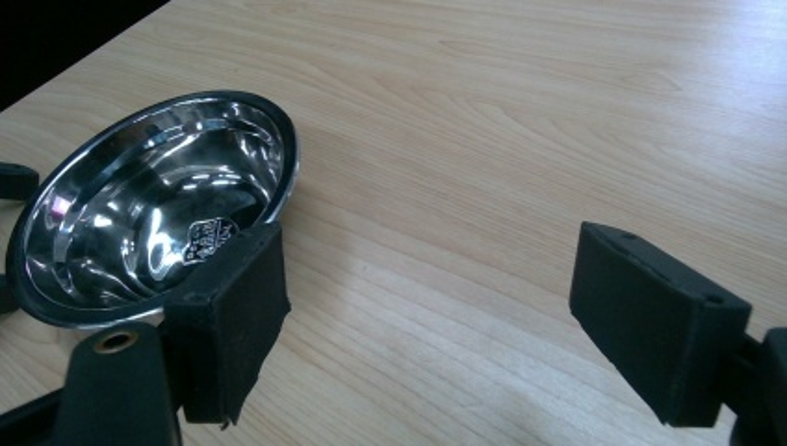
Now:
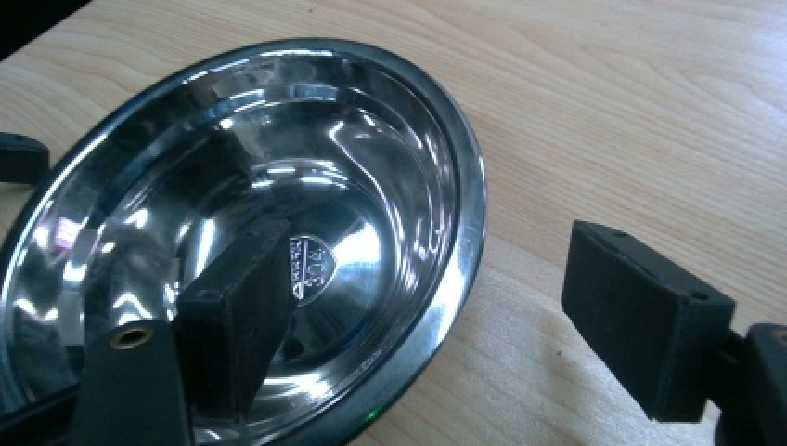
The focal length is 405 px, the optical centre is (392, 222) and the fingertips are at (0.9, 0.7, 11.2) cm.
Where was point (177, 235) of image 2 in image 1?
[129, 219]
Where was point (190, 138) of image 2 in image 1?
[137, 158]
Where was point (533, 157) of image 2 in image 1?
[368, 158]
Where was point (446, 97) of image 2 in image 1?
[288, 121]
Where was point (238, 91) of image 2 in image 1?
[169, 127]
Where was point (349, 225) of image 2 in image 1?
[247, 208]
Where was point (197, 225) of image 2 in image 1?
[147, 212]
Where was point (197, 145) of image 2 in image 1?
[142, 163]
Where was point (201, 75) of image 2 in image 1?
[143, 118]
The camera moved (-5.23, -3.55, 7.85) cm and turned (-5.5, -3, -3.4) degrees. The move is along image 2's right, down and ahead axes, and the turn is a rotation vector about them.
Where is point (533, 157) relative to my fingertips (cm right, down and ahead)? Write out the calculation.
In image 1: (368, 158)
Lens distortion: small
With the camera's turn undone = (368, 158) rotated by (5.5, 3, 3.4) degrees = (394, 117)
Disparity in x = 394 - 533 = -139 px
Pixels from centre = 394 - 392 = 2 px
Depth = (focal length * move right - pixels from centre * move ahead) / disparity = (405 * (-5.23) - 2 * 7.85) / (-139) = (-2118.15 - 15.7) / (-139) = -2133.85 / (-139) = 15.4 cm
Right of the camera = (x - centre x) * depth / focal length = (533 - 392) * 15.4 / 405 = 5.4 cm
Down from the camera = (y - centre y) * depth / focal length = (157 - 222) * 15.4 / 405 = -2.5 cm
Offset = (right, down, depth) - fingertips = (5.4, -2.5, 15.4) - (0.9, 0.7, 11.2) = (4.5, -3.2, 4.2) cm
Between the fingers? no
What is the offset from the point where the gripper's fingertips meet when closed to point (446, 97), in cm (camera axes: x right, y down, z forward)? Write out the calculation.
In image 1: (288, 121)
Lens distortion: small
With the camera's turn undone = (288, 121) rotated by (5.5, 3, 3.4) degrees = (315, 74)
Disparity in x = 315 - 446 = -131 px
Pixels from centre = 315 - 392 = -77 px
Depth = (focal length * move right - pixels from centre * move ahead) / disparity = (405 * (-5.23) - (-77) * 7.85) / (-131) = (-2118.15 - (-604.45)) / (-131) = -1513.7 / (-131) = 11.6 cm
Right of the camera = (x - centre x) * depth / focal length = (446 - 392) * 11.6 / 405 = 1.5 cm
Down from the camera = (y - centre y) * depth / focal length = (97 - 222) * 11.6 / 405 = -3.6 cm
Offset = (right, down, depth) - fingertips = (1.5, -3.6, 11.6) - (0.9, 0.7, 11.2) = (0.6, -4.3, 0.4) cm
Between the fingers? no
